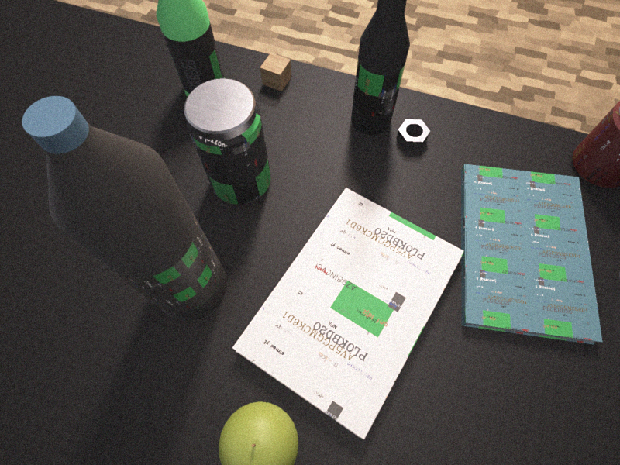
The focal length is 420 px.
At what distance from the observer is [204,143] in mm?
454

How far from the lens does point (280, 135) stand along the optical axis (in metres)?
0.622

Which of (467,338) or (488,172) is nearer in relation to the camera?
(467,338)

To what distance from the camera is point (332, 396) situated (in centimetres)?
44.7

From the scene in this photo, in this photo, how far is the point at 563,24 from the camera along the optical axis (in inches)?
65.01

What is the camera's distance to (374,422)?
1.496 feet

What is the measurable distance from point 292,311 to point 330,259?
0.079m

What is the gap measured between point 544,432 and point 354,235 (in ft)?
0.970

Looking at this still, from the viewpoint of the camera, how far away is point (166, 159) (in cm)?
60.6

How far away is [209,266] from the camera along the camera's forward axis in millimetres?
441

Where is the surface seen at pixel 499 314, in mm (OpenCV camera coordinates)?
(219, 95, 489)

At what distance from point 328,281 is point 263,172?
16.1 centimetres

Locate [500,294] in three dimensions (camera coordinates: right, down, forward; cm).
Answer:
(22.5, 7.3, 49.9)

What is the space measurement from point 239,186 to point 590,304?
439 millimetres

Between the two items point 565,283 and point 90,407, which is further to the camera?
point 565,283

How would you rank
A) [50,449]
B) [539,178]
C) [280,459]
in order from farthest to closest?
[539,178], [50,449], [280,459]

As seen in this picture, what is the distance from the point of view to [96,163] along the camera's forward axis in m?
0.267
